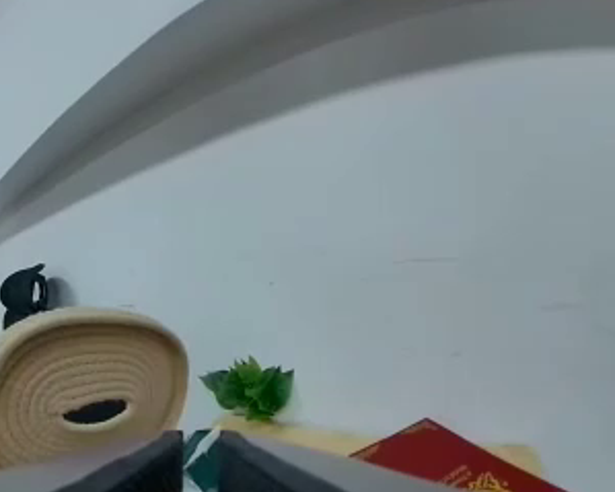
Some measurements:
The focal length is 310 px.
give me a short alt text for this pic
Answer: wrist camera view of items on a white surface
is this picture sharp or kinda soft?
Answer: kinda soft and a bit blurry
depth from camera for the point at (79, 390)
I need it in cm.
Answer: The depth is 18.3 centimeters.
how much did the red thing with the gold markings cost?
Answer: can't tell its price from a photo.
